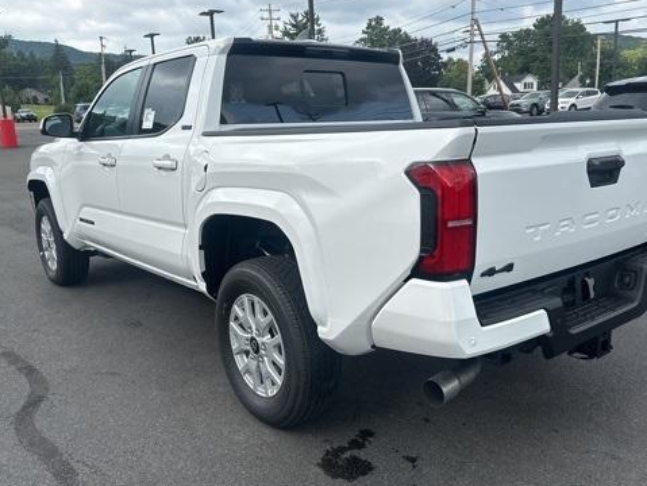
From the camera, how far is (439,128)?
2244 millimetres

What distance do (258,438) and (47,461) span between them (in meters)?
0.96

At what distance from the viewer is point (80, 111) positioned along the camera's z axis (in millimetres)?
28774

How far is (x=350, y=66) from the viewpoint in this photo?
169 inches

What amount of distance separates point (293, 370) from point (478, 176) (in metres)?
1.27

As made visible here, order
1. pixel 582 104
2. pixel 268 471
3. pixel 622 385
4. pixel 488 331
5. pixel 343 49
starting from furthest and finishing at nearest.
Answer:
pixel 582 104
pixel 343 49
pixel 622 385
pixel 268 471
pixel 488 331

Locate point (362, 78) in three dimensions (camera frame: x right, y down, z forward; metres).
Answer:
(0.27, -1.12, 4.36)

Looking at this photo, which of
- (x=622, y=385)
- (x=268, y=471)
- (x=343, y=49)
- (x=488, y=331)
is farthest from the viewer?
(x=343, y=49)

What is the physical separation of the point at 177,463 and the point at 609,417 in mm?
2153

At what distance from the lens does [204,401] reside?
142 inches

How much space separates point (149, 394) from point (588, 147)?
2.68m

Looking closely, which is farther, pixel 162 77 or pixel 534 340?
pixel 162 77

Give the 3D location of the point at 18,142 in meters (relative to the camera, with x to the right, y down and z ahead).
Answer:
(-13.68, -4.53, 29.77)

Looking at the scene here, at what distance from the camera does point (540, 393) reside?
11.5 feet

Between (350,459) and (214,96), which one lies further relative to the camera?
(214,96)

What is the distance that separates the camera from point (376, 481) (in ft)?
9.12

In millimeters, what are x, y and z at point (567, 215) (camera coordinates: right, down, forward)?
(1034, -117, 2650)

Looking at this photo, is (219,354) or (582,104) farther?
(582,104)

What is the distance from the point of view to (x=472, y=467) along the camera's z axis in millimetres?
2843

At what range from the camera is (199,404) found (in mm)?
3573

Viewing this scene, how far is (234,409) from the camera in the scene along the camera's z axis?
3491 millimetres

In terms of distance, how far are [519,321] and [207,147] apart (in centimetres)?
192

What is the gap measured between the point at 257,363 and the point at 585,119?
1.97 m
